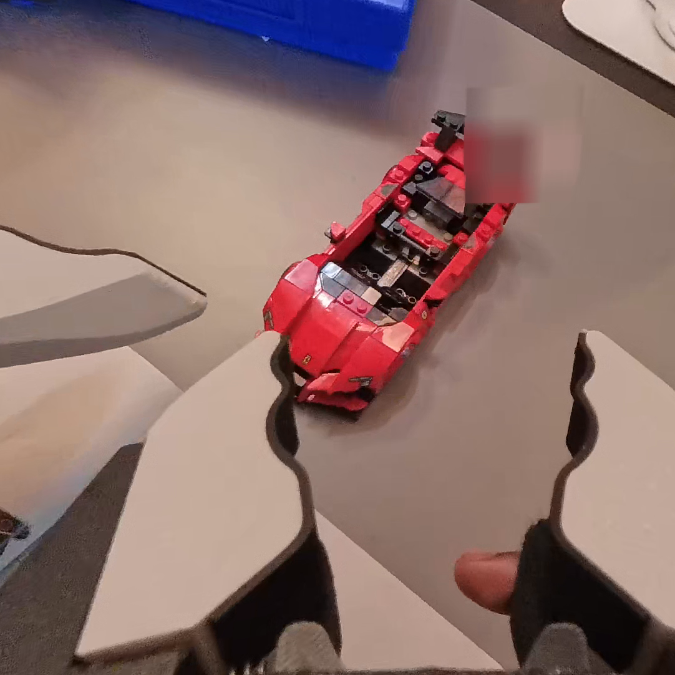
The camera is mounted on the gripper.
Operator: In this photo, does the spot at pixel column 69, row 189 lie less than 620 mm from the point the shot was taken from?
(A) Yes (B) No
Robot: A
Operator: So is the spot at pixel column 79, row 287 further from the camera than 70 mm, would you say?
(A) Yes (B) No
Robot: A
Operator: What's the distance to the spot at pixel column 47, row 198 from the camera position?
(A) 297 mm (B) 76 mm (C) 587 mm (D) 150 mm
Robot: A
Operator: Please estimate how far the spot at pixel column 575, row 526 lies from the spot at pixel column 166, row 118.
(A) 214 mm (B) 329 mm
Robot: B
Operator: I want to know how far the spot at pixel column 69, row 189 is from the spot at pixel column 276, row 228.
(A) 104 mm (B) 61 mm
Robot: A
